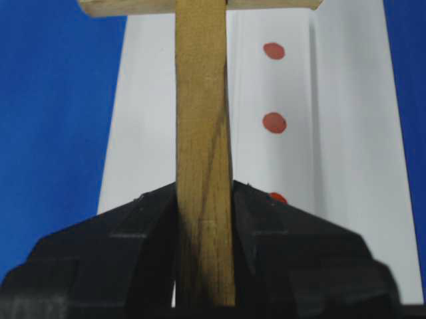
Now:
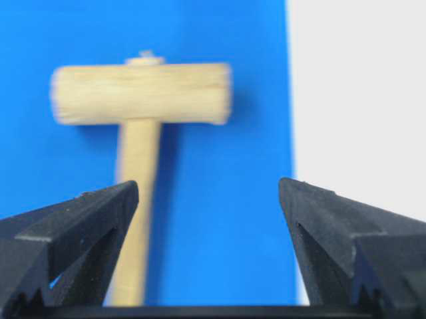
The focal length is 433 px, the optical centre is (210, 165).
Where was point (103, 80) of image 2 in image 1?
out of view
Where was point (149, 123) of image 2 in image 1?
out of view
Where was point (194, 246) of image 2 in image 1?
out of view
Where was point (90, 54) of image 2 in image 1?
out of view
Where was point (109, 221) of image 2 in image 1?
on the gripper
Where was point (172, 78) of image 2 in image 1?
out of view
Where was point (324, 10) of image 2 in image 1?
out of view
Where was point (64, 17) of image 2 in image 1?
out of view
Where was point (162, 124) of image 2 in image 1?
out of view
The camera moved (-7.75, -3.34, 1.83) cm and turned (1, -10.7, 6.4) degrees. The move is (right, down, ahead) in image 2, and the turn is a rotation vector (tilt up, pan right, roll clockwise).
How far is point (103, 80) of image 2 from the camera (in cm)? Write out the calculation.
Match in image 1: out of view, so can't triangulate
Depth ≈ 28.6 cm
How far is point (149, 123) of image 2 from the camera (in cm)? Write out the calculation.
Match in image 1: out of view, so can't triangulate
Depth ≈ 29.0 cm
